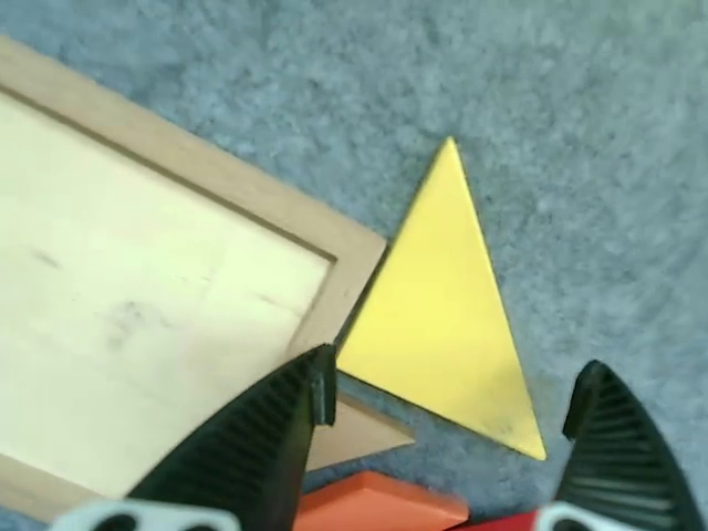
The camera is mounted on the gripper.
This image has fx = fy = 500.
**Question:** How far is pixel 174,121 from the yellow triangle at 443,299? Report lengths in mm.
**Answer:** approximately 84 mm

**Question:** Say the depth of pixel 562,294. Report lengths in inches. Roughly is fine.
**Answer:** approximately 6 in

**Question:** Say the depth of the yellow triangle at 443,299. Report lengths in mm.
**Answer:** approximately 133 mm

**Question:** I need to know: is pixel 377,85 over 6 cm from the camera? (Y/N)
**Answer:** Y

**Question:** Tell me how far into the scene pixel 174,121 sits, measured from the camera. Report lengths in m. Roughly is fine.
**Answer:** approximately 0.13 m

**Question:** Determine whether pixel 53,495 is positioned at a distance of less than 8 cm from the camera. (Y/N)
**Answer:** N

